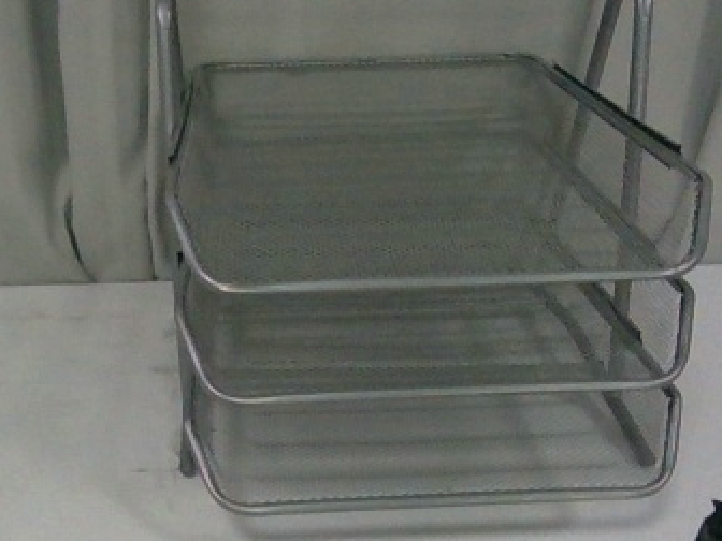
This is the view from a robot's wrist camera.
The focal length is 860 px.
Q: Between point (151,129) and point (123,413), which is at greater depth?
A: Point (151,129)
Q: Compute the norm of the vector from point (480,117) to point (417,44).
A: 84 millimeters
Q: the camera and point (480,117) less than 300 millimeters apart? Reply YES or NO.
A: NO
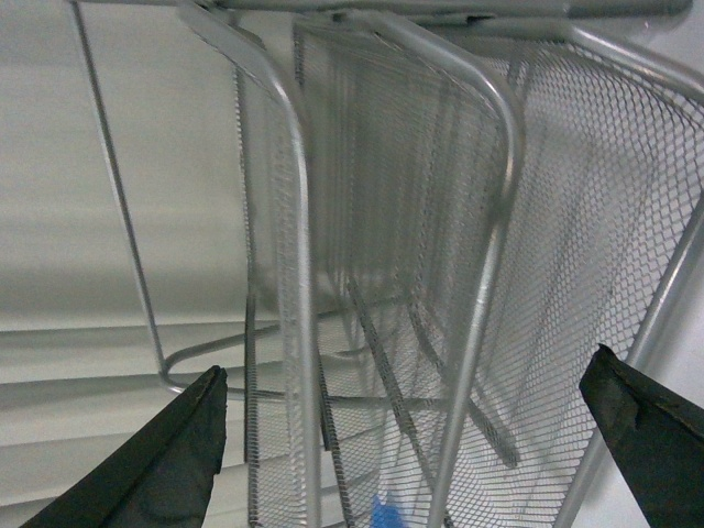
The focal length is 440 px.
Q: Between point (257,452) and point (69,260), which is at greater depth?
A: Point (69,260)
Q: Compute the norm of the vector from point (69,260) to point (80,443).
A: 248 millimeters
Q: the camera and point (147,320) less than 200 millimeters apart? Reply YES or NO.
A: NO
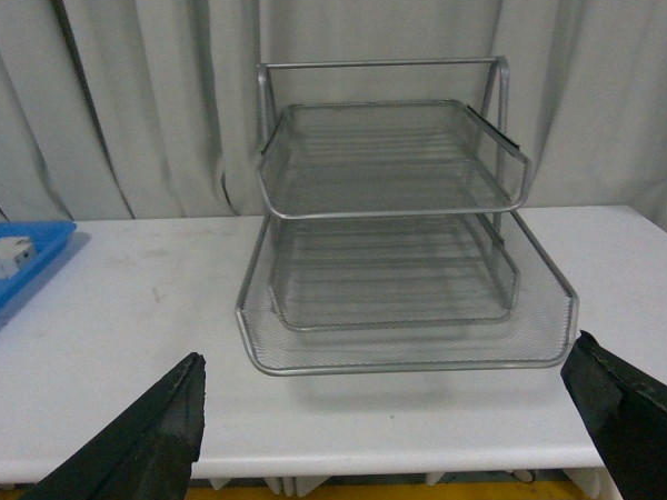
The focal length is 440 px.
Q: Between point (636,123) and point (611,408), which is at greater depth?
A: Point (636,123)
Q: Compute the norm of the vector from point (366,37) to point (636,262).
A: 496 millimeters
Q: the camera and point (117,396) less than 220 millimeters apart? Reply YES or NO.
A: NO
